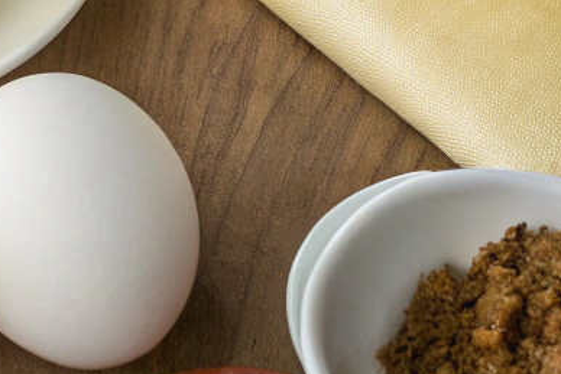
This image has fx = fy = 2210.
Behind the white egg seen at x=68, y=220, at a greater camera distance, sits point x=315, y=80, by 8.1 cm.
Measured from the camera, the closer of point x=412, y=54 and the small white bowl seen at x=454, y=236 is the small white bowl seen at x=454, y=236.
By my estimate, point x=477, y=106 is 45.9 cm from the camera.
From the viewpoint of this photo, point x=451, y=262 is 40.6 cm away.
Going straight from the small white bowl seen at x=454, y=236 to the white egg seen at x=68, y=220 covers 7.1 cm.
